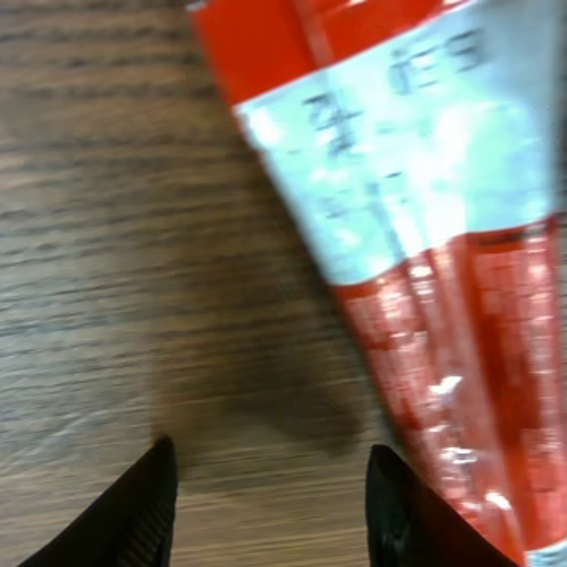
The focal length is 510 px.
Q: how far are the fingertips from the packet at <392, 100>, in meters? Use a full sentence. Right now, the packet at <392, 100> is 0.068m from the gripper tips.
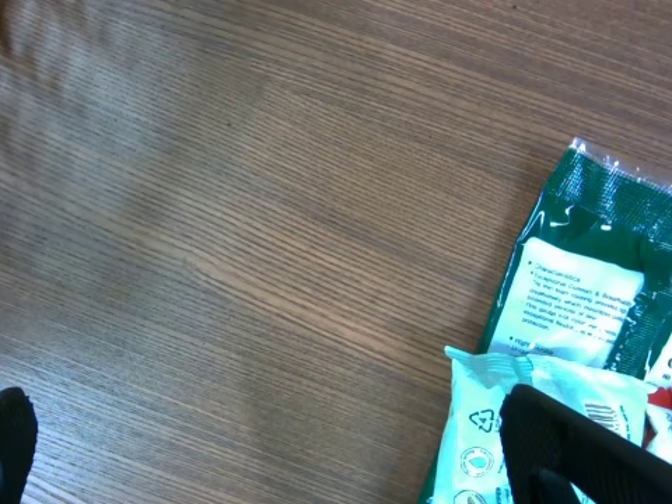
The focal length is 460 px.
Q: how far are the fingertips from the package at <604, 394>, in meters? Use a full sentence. Right now, the package at <604, 394> is 0.165m from the gripper tips.
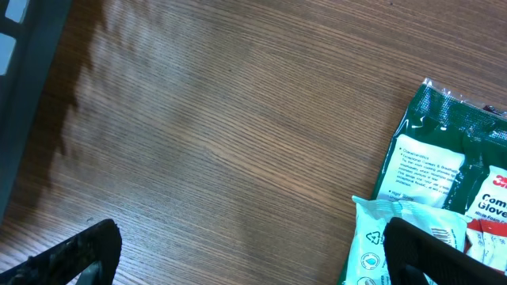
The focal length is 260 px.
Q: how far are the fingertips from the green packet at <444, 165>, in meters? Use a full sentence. Right now, the green packet at <444, 165> is 0.183m from the gripper tips.
